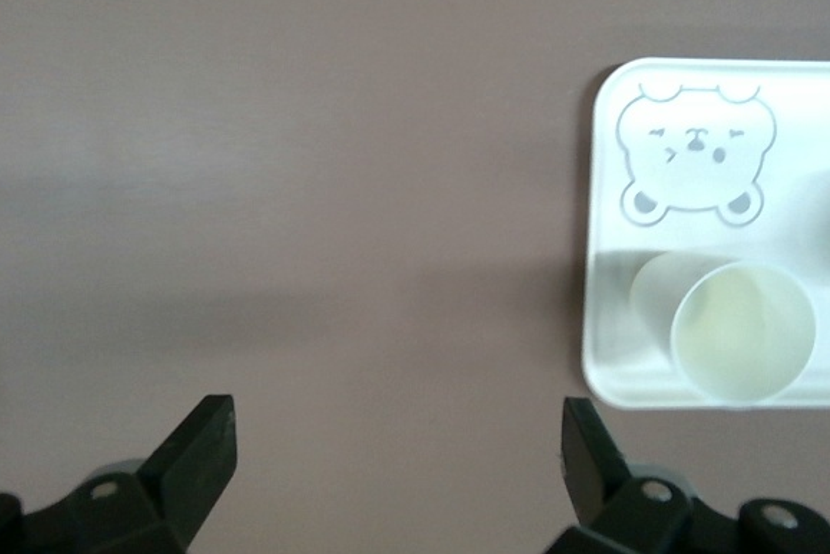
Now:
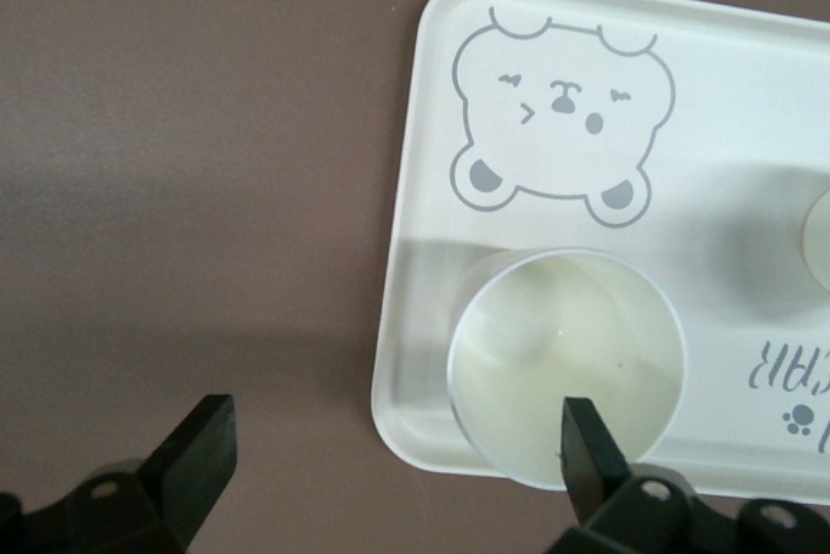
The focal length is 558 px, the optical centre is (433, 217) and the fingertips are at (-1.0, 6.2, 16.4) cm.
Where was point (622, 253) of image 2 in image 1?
[747, 244]
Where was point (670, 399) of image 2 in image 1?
[807, 346]
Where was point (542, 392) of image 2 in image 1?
[707, 345]
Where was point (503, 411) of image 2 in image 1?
[693, 358]
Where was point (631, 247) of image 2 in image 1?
[752, 239]
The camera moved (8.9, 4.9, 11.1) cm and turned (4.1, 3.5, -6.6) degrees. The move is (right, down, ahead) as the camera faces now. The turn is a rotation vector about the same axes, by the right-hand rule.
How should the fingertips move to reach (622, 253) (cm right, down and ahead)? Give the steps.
Match in image 1: (747, 244)
Lens distortion: small
Without the rotation = (747, 244) rotated by (-4.1, -3.5, 6.6) degrees = (699, 316)
Parallax in x = 699 − 622 = 77 px
Pixels from centre = 699 − 433 = 266 px
Depth = (focal length × move right − pixels from centre × move ahead) ÷ parallax = (558 × 8.9 − 266 × 11.1) ÷ 77 = (4966.2 − 2952.6) ÷ 77 = 2013.6 ÷ 77 = 26.2 cm
Right of the camera = (x − centre x) × depth ÷ focal length = (622 − 433) × 26.2 ÷ 558 = 8.9 cm
Down from the camera = (y − centre y) × depth ÷ focal length = (253 − 217) × 26.2 ÷ 558 = 1.7 cm
Offset = (right, down, depth) − fingertips = (8.9, 1.7, 26.2) − (-1.0, 6.2, 16.4) = (9.9, -4.5, 9.8) cm
Between the fingers? no
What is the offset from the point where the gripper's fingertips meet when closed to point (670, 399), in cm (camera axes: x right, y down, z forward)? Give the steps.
Match in image 1: (807, 346)
Lens distortion: small
Without the rotation = (807, 346) rotated by (-4.1, -3.5, 6.6) degrees = (748, 423)
Parallax in x = 748 − 670 = 78 px
Pixels from centre = 748 − 433 = 315 px
Depth = (focal length × move right − pixels from centre × move ahead) ÷ parallax = (558 × 8.9 − 315 × 11.1) ÷ 78 = (4966.2 − 3496.5) ÷ 78 = 1469.7 ÷ 78 = 18.8 cm
Right of the camera = (x − centre x) × depth ÷ focal length = (670 − 433) × 18.8 ÷ 558 = 8.0 cm
Down from the camera = (y − centre y) × depth ÷ focal length = (399 − 217) × 18.8 ÷ 558 = 6.1 cm
Offset = (right, down, depth) − fingertips = (8.0, 6.1, 18.8) − (-1.0, 6.2, 16.4) = (9.0, -0.1, 2.4) cm
Between the fingers? no
